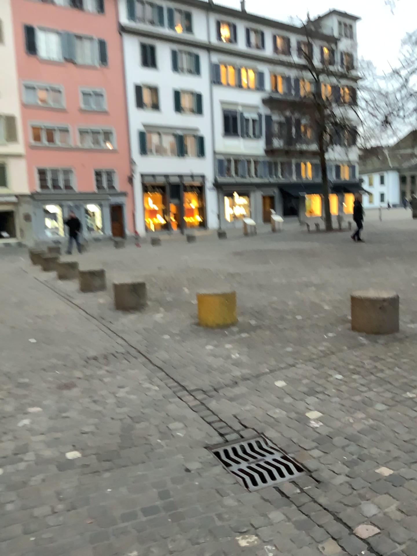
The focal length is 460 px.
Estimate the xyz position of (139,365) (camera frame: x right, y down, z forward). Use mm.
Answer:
(-635, 861, 4281)

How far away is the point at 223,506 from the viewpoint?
7.14 feet

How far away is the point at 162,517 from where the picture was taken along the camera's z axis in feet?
6.86

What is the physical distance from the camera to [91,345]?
4871 mm

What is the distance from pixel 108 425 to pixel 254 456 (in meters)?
1.00

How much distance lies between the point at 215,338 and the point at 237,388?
126 cm

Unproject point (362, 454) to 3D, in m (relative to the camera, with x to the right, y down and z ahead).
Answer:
(0.86, 1.01, 2.56)

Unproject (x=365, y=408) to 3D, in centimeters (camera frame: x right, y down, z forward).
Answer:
(105, 91, 310)

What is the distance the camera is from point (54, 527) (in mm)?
2037

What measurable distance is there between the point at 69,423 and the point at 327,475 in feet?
5.52

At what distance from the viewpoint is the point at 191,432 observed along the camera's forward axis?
294 cm

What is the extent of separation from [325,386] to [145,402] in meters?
1.37

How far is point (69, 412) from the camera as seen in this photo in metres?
3.24

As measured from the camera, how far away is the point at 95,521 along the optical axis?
2074 mm

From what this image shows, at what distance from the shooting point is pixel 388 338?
449 centimetres

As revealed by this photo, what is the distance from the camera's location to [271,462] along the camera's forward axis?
2.56m
